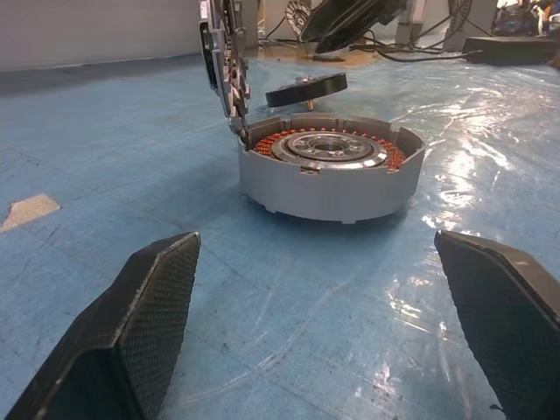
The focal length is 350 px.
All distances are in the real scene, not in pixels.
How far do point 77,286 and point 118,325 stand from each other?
0.082 metres

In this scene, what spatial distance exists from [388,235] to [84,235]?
0.140m

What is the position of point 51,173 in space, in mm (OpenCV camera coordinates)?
(-144, -24, 215)

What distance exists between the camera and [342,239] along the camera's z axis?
0.160 metres

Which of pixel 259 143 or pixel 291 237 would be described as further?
pixel 259 143

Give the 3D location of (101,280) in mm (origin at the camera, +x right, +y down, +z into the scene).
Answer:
(-68, 26, 130)

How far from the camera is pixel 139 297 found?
0.066 metres

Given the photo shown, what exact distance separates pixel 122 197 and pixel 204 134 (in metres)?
0.119

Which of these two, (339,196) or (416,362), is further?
(339,196)

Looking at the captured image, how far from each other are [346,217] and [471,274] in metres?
0.072

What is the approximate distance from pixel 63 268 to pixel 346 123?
173 mm

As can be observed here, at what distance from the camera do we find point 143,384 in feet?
0.214

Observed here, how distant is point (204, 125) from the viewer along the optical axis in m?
0.315

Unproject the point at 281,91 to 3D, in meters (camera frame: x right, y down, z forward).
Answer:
(0.000, -0.116, 0.333)

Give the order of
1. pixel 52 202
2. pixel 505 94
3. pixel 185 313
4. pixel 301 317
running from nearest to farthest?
pixel 185 313, pixel 301 317, pixel 52 202, pixel 505 94

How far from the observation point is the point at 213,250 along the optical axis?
15.0 cm

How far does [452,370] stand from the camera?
0.102 m

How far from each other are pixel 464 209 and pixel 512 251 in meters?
0.120

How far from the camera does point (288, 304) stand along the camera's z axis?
124mm

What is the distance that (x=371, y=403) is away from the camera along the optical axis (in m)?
0.093

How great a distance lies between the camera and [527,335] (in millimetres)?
65

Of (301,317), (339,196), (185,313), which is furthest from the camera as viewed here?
(339,196)

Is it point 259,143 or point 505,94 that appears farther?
point 505,94
